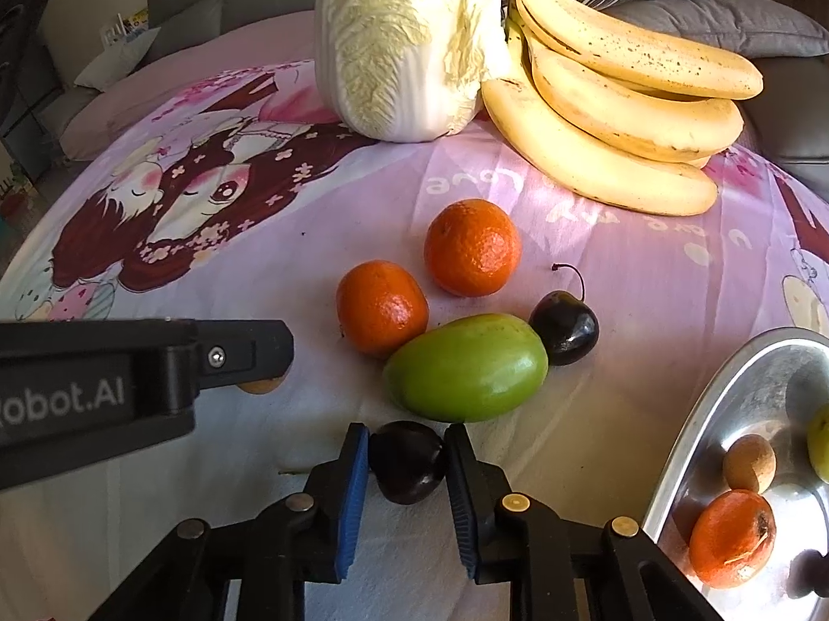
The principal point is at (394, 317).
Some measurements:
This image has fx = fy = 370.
How many mm is the dark cherry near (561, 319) from the camera along each axis? The axes are x right, y up, z backward; give signed x, y, z.
58, 7, -124

